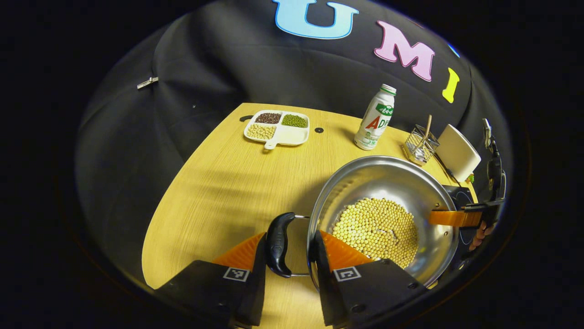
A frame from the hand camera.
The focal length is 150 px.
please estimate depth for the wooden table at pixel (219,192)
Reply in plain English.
The range from the camera to the wooden table at pixel (219,192) is 22.2 centimetres.
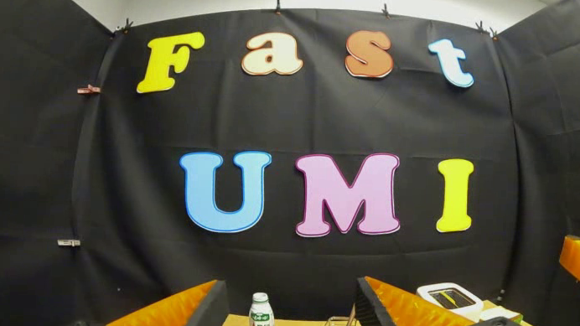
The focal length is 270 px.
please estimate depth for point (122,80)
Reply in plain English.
The range from the camera to point (122,80) is 99.2 centimetres.
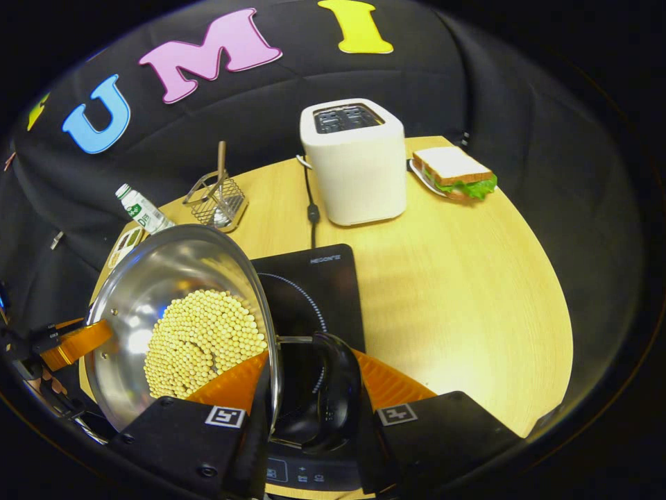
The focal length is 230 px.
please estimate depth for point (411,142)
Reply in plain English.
The range from the camera to point (411,142) is 48.9 centimetres.
